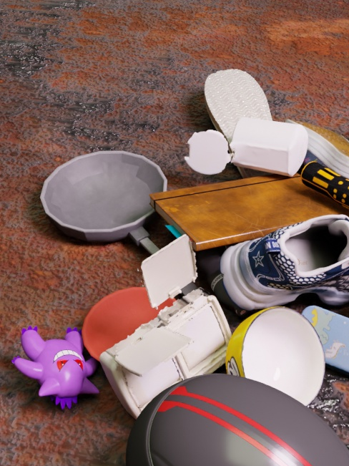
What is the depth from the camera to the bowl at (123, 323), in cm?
79.1
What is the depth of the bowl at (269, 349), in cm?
74.0
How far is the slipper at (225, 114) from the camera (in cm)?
107.7
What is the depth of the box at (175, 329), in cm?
69.4
